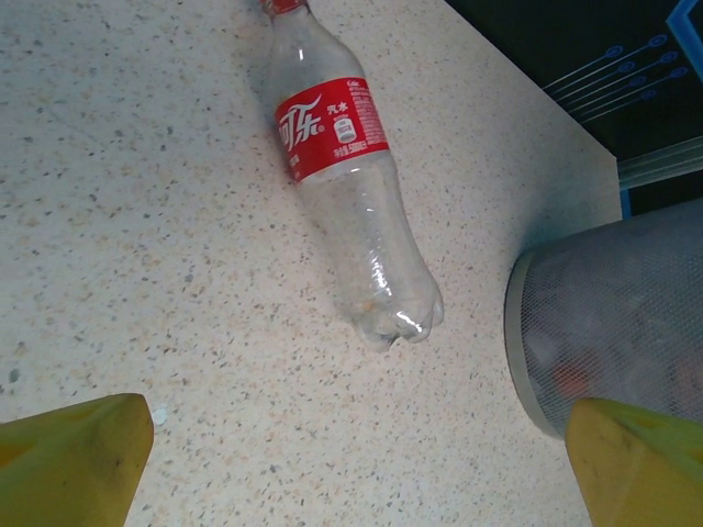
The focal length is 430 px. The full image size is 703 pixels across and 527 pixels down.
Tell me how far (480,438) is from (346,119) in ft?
0.930

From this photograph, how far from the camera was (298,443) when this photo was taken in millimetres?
255

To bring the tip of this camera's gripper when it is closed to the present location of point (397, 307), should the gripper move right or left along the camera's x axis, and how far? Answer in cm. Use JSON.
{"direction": "right", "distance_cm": 2.6}

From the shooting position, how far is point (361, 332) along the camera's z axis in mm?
290

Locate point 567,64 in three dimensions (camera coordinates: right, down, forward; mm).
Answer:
(270, -248, 529)

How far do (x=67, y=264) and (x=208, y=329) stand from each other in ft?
0.243

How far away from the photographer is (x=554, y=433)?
41.2 centimetres

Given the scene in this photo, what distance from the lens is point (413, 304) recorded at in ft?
0.839

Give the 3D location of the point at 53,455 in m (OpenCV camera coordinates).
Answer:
(-0.046, 0.030, 0.065)

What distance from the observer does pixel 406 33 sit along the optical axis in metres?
0.395

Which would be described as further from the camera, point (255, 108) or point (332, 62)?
point (255, 108)

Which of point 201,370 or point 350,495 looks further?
point 350,495

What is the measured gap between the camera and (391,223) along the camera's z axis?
0.865ft

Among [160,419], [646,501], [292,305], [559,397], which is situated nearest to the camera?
[646,501]

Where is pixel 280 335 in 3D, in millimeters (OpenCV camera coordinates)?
(-43, 44, 260)

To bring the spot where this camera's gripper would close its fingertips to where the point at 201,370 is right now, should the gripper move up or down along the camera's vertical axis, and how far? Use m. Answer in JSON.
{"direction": "down", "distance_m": 0.023}

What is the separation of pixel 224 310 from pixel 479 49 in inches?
16.31

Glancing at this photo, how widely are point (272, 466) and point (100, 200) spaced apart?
170 millimetres

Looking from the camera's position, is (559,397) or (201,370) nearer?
(201,370)

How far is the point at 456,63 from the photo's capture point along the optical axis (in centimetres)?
44.1

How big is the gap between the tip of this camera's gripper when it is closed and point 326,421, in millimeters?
190

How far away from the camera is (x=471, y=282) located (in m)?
0.391

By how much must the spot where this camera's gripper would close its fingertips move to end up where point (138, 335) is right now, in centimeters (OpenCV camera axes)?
(-10.7, 0.2, 11.8)

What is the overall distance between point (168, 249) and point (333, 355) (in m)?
0.122

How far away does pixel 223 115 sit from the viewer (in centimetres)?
26.1

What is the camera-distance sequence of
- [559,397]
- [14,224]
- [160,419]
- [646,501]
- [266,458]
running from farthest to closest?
[559,397] → [266,458] → [160,419] → [14,224] → [646,501]

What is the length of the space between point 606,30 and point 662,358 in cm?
38.1
